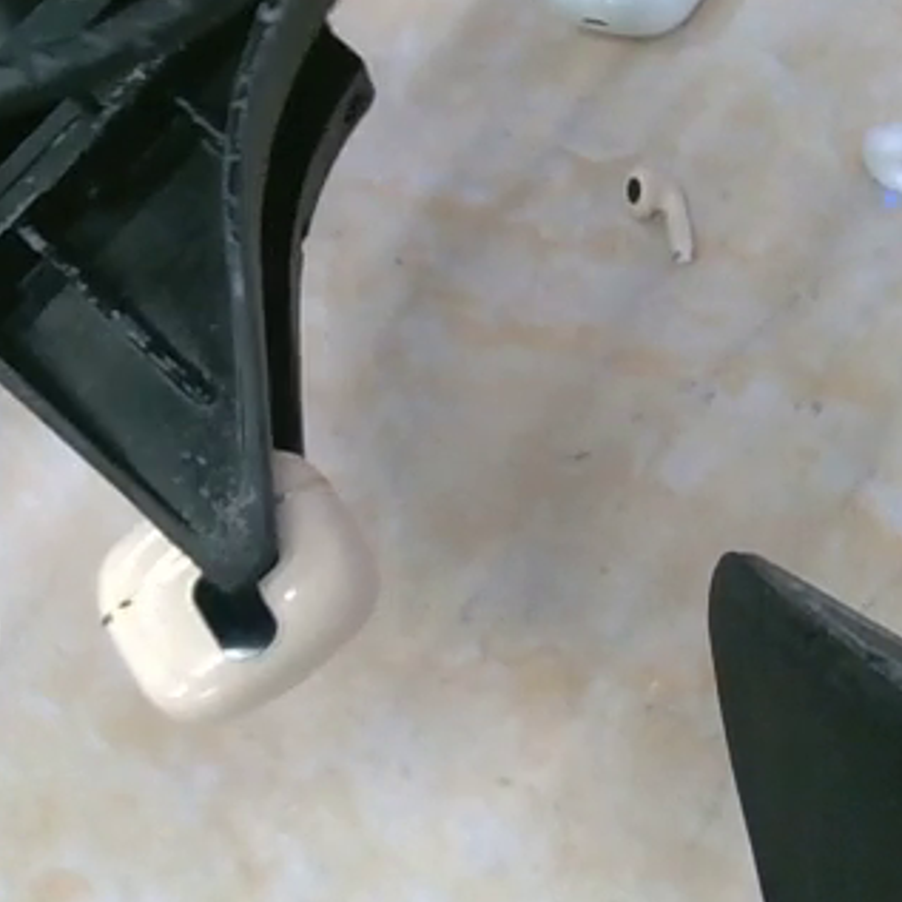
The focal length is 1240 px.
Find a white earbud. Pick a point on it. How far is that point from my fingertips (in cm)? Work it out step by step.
Where the fingertips would meet: at (351, 580), depth ~ 14.9 cm
White earbud: at (655, 200), depth ~ 35.2 cm
Forward = object depth - fingertip depth = 35.2 - 14.9 = 20.3 cm
Right of the fingertips ~ 8.1 cm
Down from the fingertips ~ -8.0 cm
Straight-line distance = sqrt(forward**2 + right**2 + down**2) = sqrt(20.3**2 + 8.1**2 + (-8.0)**2) = 23.3 cm
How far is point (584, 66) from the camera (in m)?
0.392
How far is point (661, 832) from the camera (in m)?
0.299
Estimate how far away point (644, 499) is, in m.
0.331
